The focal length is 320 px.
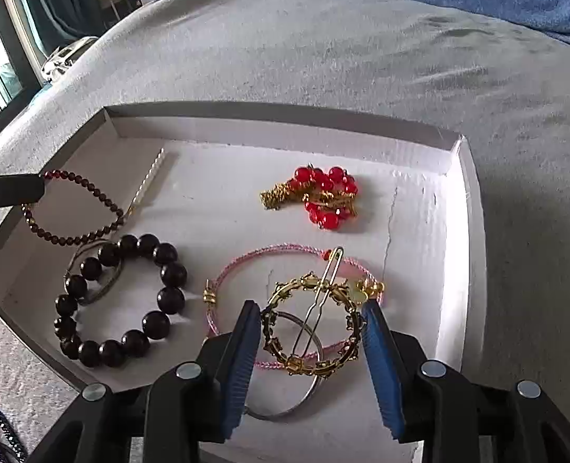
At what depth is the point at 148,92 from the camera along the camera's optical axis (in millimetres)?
320

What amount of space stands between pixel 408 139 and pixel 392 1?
516 mm

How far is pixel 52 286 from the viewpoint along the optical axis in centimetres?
17.6

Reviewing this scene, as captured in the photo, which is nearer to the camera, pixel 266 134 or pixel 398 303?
pixel 398 303

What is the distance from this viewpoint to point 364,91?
269mm

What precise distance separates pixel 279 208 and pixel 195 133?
101 millimetres

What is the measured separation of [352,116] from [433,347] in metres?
0.137

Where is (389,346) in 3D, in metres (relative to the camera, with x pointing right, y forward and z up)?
(0.029, 0.084, -0.033)

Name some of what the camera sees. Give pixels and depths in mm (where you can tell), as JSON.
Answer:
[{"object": "dark red bead bracelet", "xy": [71, 208]}, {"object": "white tray", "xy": [464, 224], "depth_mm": 137}, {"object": "gold ring clip", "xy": [310, 326]}]

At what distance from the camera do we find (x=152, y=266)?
0.177 m

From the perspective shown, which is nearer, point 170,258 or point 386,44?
point 170,258

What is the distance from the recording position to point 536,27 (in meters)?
0.433

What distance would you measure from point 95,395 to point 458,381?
0.304 ft

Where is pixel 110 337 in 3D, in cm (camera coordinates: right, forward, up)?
(-9.7, 15.2, -5.8)

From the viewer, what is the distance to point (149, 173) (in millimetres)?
226

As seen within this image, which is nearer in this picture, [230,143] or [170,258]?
[170,258]

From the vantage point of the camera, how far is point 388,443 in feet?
0.356

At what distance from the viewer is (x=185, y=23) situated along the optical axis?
1.542 feet
